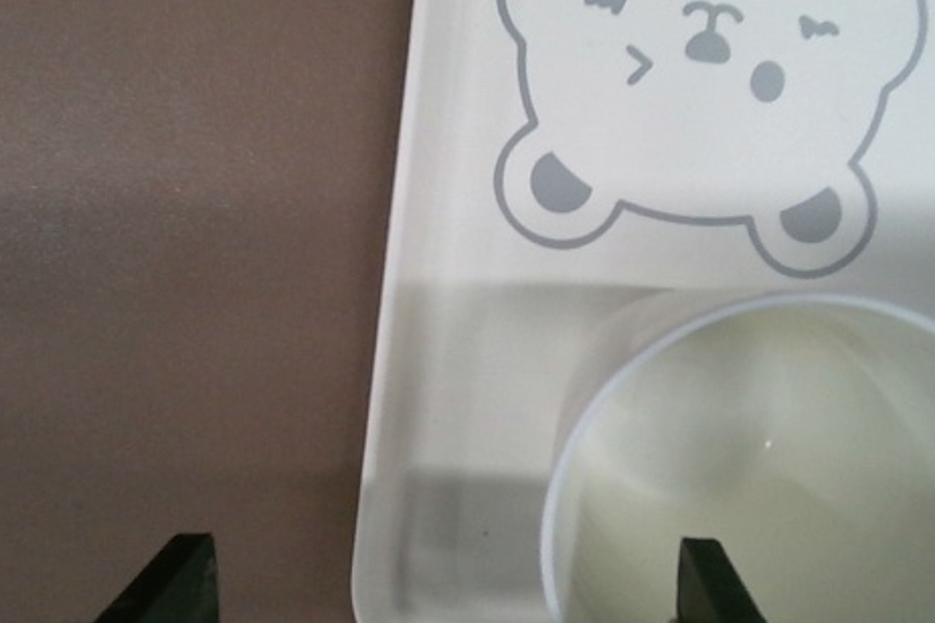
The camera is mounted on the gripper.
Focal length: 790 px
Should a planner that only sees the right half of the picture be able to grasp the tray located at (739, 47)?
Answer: Yes
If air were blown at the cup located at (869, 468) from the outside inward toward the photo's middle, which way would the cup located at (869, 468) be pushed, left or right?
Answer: Left
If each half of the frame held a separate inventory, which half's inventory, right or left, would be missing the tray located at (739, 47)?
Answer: Left
